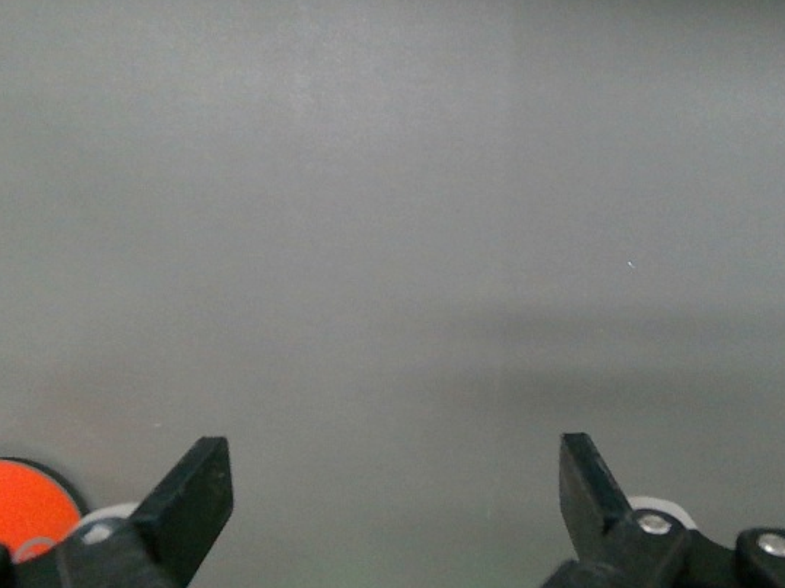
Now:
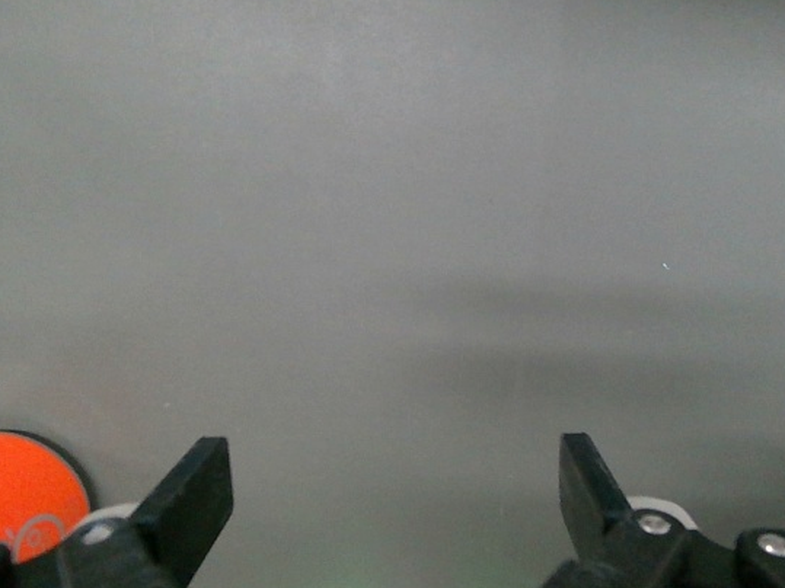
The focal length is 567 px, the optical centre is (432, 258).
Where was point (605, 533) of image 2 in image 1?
on the gripper
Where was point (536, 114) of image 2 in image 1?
[496, 125]
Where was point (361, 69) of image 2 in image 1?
[328, 92]
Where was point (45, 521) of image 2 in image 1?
[41, 544]
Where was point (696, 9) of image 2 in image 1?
[640, 20]
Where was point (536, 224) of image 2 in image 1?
[503, 231]
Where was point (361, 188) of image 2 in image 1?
[334, 205]
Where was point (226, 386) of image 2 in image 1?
[214, 403]
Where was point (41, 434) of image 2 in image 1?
[36, 459]
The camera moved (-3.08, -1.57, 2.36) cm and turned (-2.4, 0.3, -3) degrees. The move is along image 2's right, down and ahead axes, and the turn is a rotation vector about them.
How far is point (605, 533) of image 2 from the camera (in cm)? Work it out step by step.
Match in image 1: it moves with the camera, so can't triangulate
Estimated depth ≈ 11.5 cm
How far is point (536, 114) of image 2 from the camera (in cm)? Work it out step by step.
Match in image 1: (496, 125)
Lens distortion: small
Without the rotation = (496, 125) rotated by (2.4, -0.3, 3) degrees = (501, 103)
Shift in x = 501 − 536 = -35 px
Pixels from centre = 501 − 432 = 69 px
Depth = (focal length × move right − pixels from centre × move ahead) / shift = (567 × (-3.08) − 69 × 2.36) / (-35) = (-1746.36 − 162.84) / (-35) = -1909.2 / (-35) = 54.5 cm
